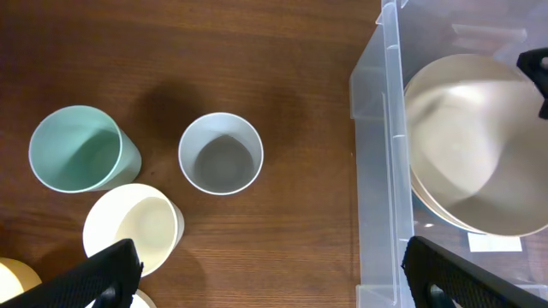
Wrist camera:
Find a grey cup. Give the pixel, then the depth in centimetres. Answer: column 221, row 154, 33.4 cm
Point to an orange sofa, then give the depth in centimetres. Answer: I'd need a view that shows the orange sofa, and this one doesn't.
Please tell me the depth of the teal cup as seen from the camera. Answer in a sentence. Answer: Along the camera's viewing axis, the teal cup is 29.2 cm out.
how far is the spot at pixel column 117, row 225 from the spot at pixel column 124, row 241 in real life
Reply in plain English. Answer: Straight-line distance, the spot at pixel column 124, row 241 to the spot at pixel column 117, row 225: 21.9 cm.
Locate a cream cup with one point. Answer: column 133, row 224
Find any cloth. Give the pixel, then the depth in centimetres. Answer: I don't see any cloth in this image.
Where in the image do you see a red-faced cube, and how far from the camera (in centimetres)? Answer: I can't tell, because I don't see any red-faced cube.
